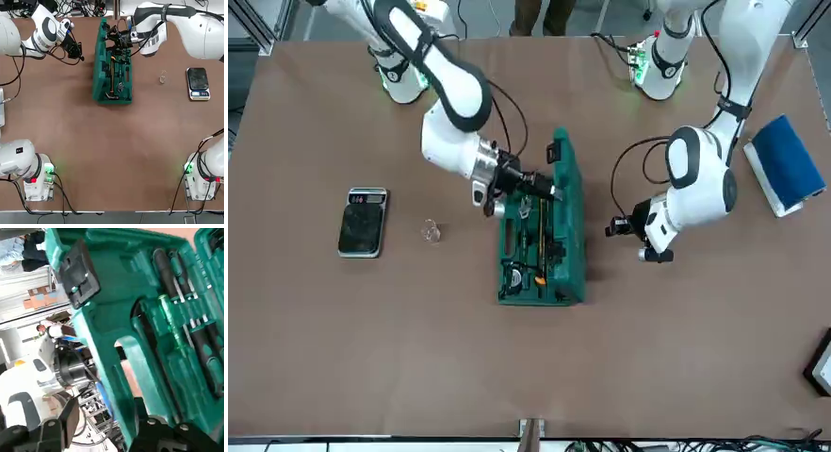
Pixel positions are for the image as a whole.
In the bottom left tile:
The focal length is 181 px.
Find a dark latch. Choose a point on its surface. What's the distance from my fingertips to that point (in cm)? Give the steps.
Where the fingertips would meet: at (107, 404), depth ≈ 15.6 cm
Dark latch: at (79, 272), depth ≈ 14.3 cm
Forward = object depth − fingertip depth = 14.3 − 15.6 = -1.3 cm
Right of the fingertips ≈ -2.1 cm
Down from the fingertips ≈ -10.9 cm
Total distance = √(forward² + right² + down²) = √((-1.3)² + (-2.1)² + (-10.9)²) = 11.2 cm
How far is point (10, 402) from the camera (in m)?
0.356
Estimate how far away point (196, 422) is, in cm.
20.1
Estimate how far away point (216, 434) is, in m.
0.216
